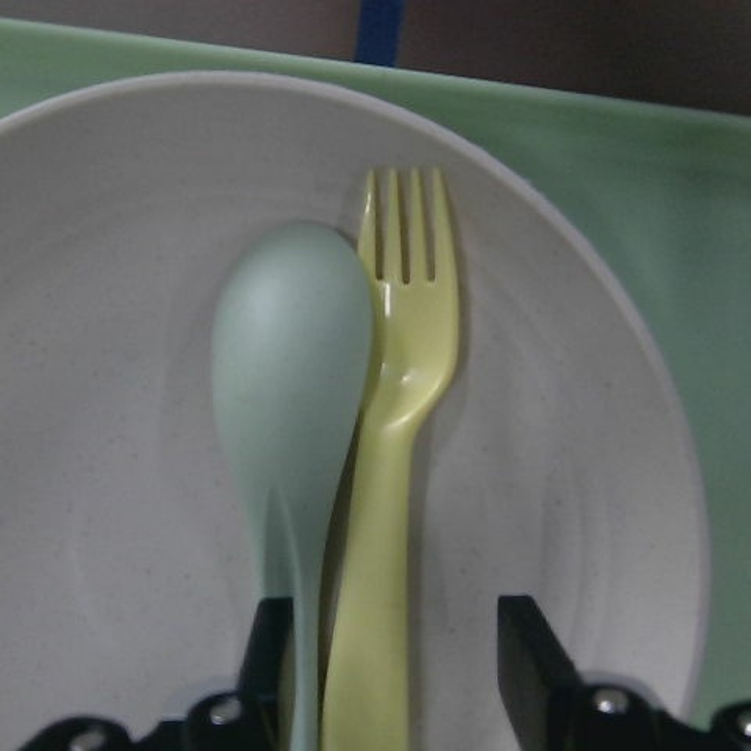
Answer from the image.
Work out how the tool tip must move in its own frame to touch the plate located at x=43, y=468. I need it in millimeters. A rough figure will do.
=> 84 left; 34 up; 17 forward
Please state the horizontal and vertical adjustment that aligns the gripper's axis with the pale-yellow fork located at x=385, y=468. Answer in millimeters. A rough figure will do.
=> 2 left; 36 up
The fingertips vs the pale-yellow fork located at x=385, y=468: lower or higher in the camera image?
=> lower
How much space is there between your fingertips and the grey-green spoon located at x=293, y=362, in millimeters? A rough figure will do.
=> 66
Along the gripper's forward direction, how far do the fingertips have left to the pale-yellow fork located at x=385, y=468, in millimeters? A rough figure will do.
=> 11
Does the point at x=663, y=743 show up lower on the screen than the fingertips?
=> yes
